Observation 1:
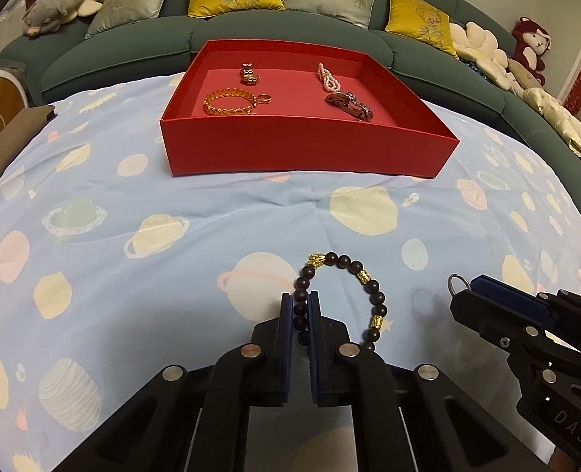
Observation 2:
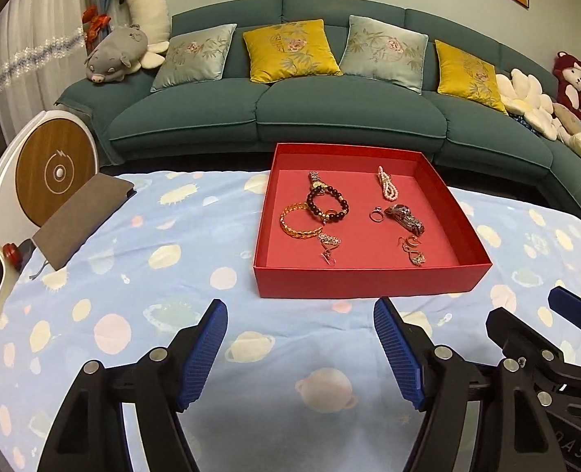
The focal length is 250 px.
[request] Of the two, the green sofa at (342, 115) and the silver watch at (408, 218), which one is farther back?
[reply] The green sofa is farther.
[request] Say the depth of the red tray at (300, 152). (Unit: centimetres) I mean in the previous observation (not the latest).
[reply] I'd say 17.6 cm.
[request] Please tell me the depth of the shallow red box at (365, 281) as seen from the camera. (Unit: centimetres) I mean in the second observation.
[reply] The camera is 21.6 cm from the shallow red box at (365, 281).
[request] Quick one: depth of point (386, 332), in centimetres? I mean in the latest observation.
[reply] The camera is 9.5 cm from point (386, 332).
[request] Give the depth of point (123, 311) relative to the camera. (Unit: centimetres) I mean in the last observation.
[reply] It's 22.7 cm away.
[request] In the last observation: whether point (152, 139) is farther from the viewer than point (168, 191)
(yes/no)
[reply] yes
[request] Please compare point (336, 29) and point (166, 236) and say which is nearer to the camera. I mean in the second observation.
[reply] Pretty sure it's point (166, 236).
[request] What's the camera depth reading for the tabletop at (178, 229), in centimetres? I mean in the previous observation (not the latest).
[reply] The camera is 15.1 cm from the tabletop at (178, 229).
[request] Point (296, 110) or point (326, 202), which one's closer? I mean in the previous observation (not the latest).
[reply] Looks like point (326, 202).
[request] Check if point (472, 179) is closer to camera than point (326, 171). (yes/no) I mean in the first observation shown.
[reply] no
